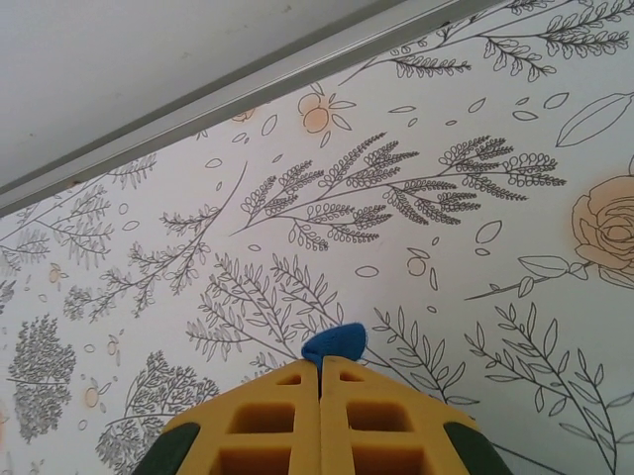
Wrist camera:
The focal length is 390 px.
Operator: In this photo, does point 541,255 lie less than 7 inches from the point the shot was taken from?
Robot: Yes.
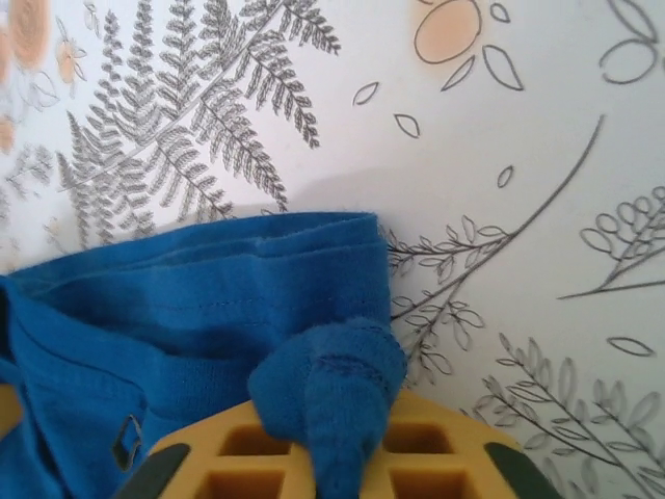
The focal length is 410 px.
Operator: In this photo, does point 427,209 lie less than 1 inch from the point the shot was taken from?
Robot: No.
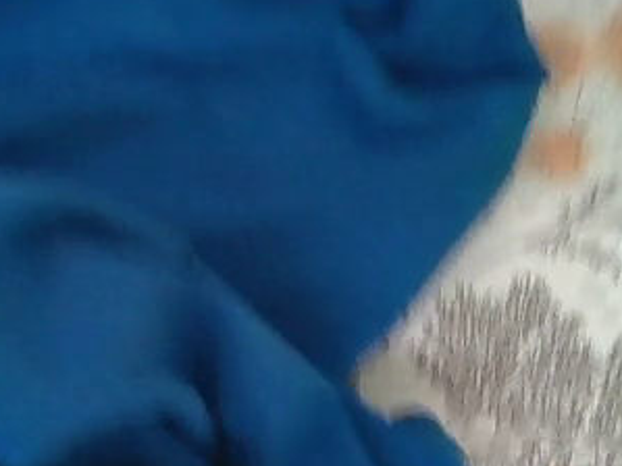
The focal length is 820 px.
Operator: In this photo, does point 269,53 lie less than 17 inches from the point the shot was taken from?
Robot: Yes.
